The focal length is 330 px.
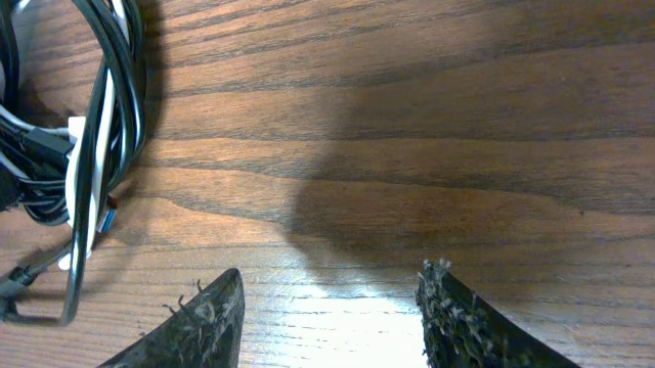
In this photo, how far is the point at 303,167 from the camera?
0.119 m

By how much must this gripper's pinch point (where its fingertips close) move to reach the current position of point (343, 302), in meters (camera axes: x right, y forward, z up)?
(0.007, 0.022, -0.007)

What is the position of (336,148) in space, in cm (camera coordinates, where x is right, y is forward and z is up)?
(0.4, 11.5, 1.2)

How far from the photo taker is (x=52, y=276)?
165 mm

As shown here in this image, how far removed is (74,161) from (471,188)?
0.134m

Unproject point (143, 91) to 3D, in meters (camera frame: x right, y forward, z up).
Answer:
(-0.073, 0.134, 0.037)

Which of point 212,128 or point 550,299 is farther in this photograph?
point 212,128

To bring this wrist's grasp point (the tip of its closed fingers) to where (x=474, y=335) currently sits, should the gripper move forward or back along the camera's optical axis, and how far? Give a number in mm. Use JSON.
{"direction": "back", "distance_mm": 30}

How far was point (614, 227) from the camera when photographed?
0.298 feet

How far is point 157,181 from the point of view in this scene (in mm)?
140

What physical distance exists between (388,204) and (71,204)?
115 mm

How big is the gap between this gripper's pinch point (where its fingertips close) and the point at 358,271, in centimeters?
2.4

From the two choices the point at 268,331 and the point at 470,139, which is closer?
the point at 470,139

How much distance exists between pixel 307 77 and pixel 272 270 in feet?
0.236

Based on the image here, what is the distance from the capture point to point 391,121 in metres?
0.108

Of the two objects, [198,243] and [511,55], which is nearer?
[511,55]

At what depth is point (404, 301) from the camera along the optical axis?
0.110 m

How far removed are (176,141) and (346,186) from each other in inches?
2.91

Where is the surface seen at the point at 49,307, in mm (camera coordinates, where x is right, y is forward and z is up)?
(-139, 167, -63)

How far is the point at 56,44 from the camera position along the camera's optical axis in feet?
0.507

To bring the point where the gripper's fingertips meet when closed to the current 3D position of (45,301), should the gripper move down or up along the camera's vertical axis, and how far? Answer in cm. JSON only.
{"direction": "down", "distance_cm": 2.6}

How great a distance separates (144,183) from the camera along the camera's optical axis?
143 millimetres

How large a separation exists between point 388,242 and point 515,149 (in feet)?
0.157

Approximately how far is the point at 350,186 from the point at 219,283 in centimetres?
5.3

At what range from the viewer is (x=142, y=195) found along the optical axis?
143 millimetres
